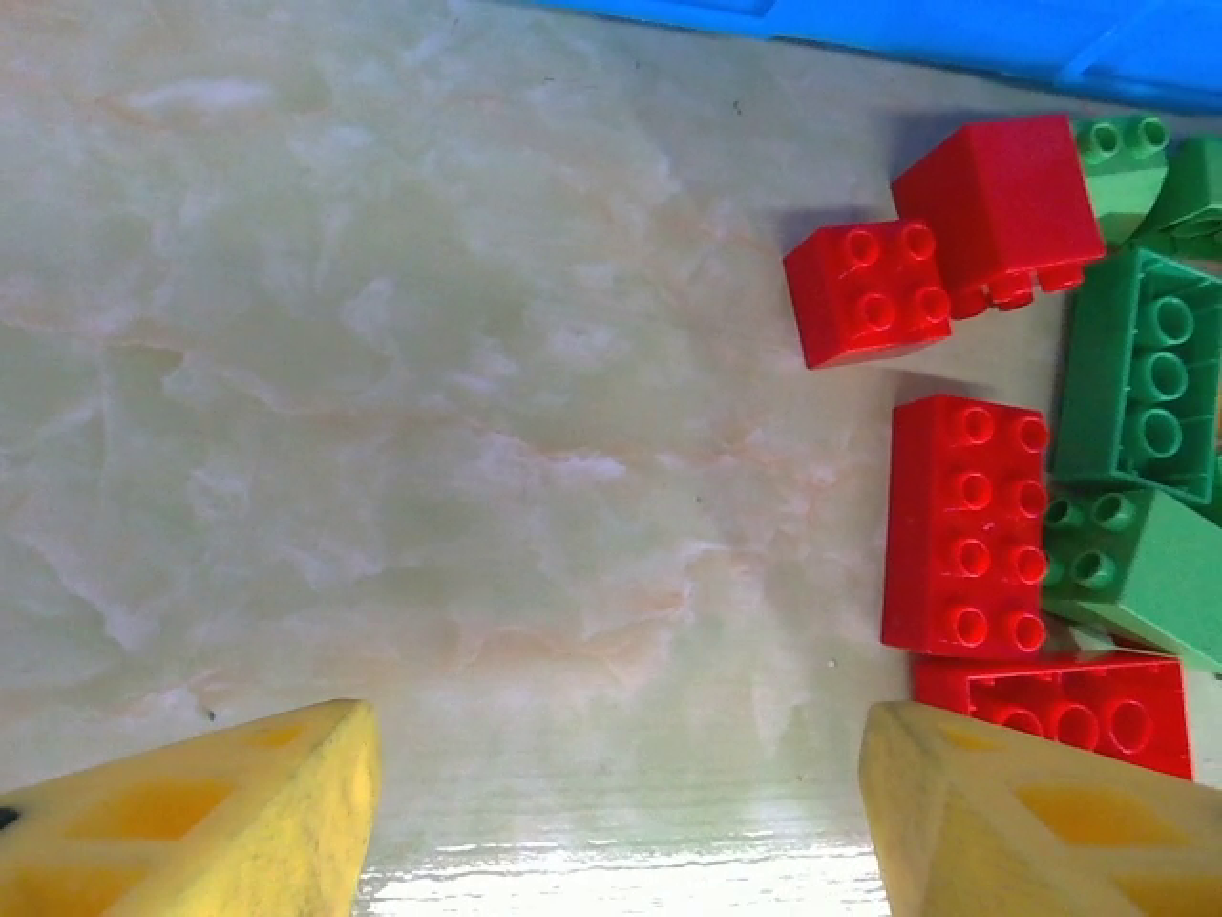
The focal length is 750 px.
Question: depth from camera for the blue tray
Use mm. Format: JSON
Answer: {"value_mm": 190}

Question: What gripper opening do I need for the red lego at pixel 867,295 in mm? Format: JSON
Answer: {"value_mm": 36}

